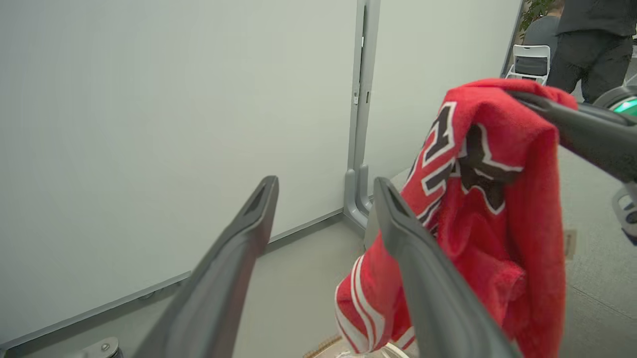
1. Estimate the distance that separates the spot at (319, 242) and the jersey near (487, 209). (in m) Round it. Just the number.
0.82
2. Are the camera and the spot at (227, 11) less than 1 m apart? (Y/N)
Y
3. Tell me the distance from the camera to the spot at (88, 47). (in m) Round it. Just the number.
0.39
